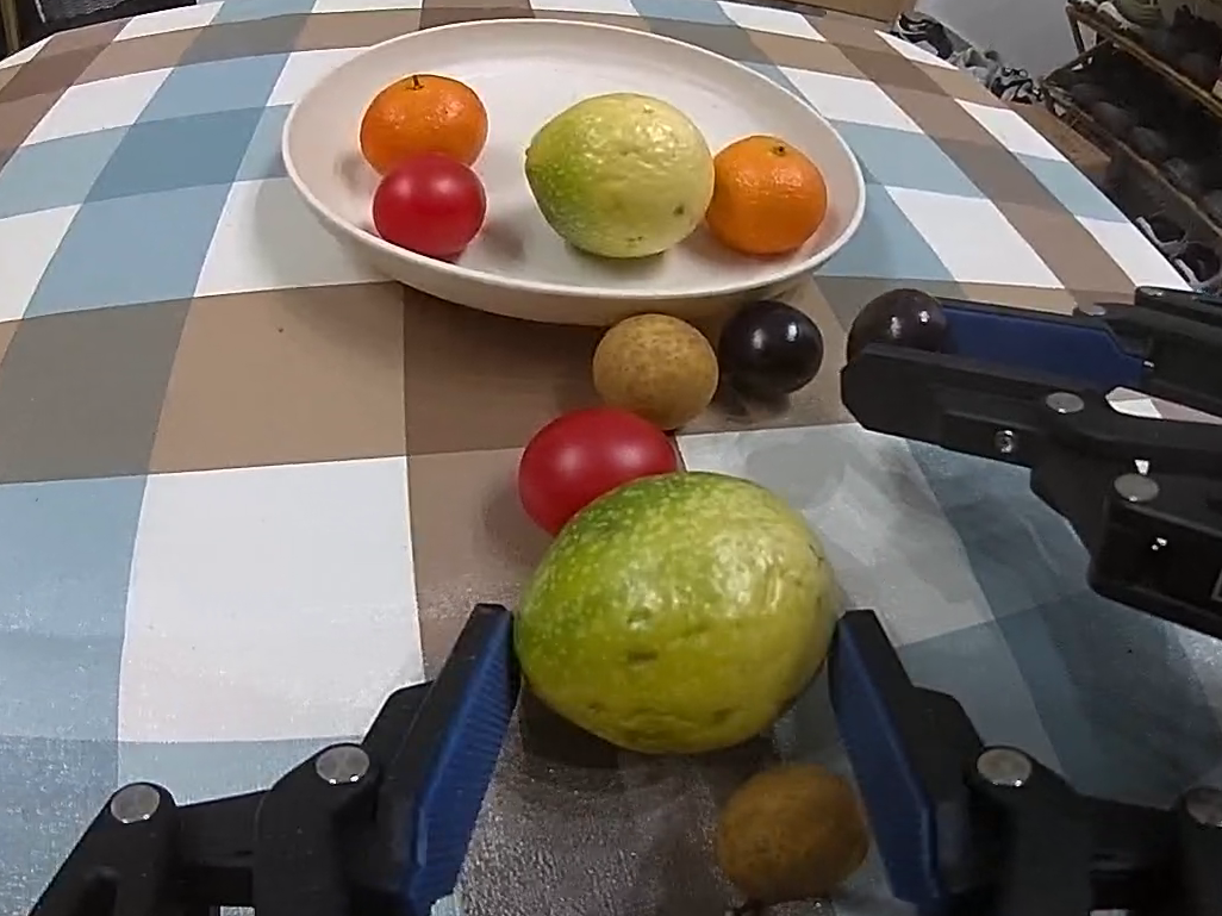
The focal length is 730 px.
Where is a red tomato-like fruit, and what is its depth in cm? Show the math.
Location: (584, 453)
Endpoints: (519, 494), (651, 425)
Apparent span = √((651 - 519)² + (494 - 425)²) = 149 px
Physical span ≈ 2.9 cm
Distance = focal length × physical span / apparent span = 730 × 2.9 / 149 = 14.2 cm
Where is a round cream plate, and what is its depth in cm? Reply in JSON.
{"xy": [530, 70], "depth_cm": 28.9}
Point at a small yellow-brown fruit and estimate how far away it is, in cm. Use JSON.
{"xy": [789, 840], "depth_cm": 10.3}
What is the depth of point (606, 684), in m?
0.10
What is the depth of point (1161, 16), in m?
1.29
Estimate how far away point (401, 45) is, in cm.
25.4
